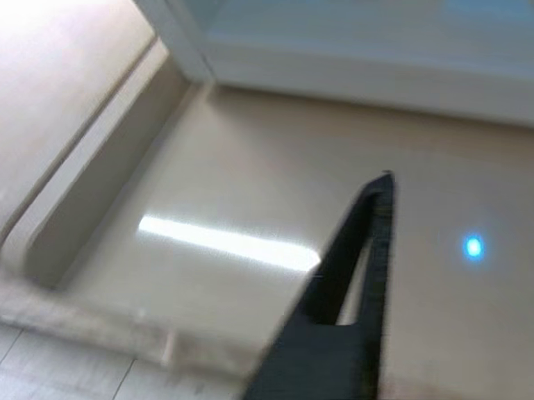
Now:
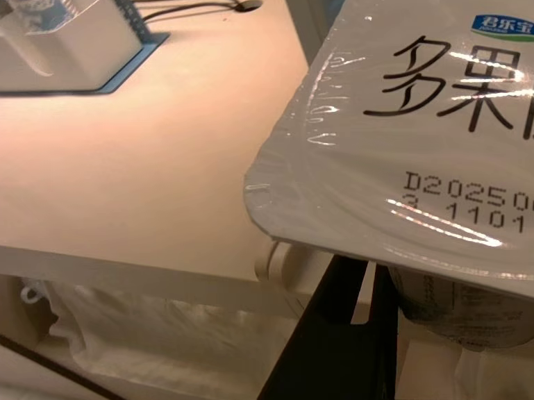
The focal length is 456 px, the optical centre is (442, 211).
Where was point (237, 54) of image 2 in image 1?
out of view
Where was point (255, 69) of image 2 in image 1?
out of view
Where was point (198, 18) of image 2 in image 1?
out of view
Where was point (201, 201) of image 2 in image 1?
out of view
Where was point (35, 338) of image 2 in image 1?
out of view
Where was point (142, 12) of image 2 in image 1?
out of view
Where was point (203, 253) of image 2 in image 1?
out of view
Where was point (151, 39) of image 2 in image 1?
out of view
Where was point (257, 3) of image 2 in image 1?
out of view
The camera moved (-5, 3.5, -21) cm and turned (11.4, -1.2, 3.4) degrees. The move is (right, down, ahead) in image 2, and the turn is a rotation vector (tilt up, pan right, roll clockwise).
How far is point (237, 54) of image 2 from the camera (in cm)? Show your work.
Match in image 1: out of view, so can't triangulate
Estimated depth ~ 78.2 cm
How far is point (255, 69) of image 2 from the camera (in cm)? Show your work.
Match in image 1: out of view, so can't triangulate
Estimated depth ~ 74.1 cm
